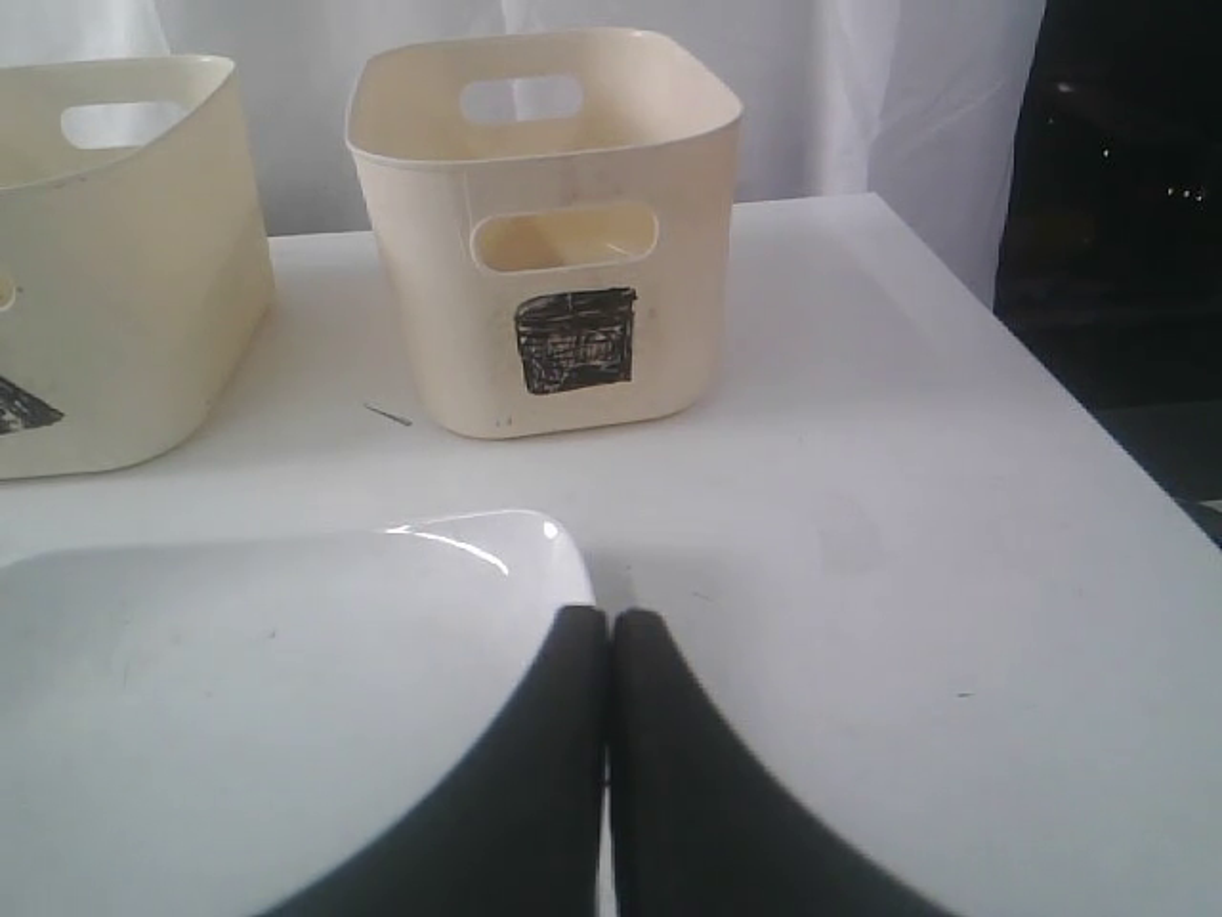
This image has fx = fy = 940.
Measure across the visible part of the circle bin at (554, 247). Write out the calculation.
Actual size ~ 15.2 cm
Opposite edges: (378, 249), (729, 214)
Size in the image = sqrt((729 - 378)**2 + (249 - 214)**2) = 353 px
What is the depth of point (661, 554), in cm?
38.6
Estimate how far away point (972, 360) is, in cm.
49.8
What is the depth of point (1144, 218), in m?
1.793
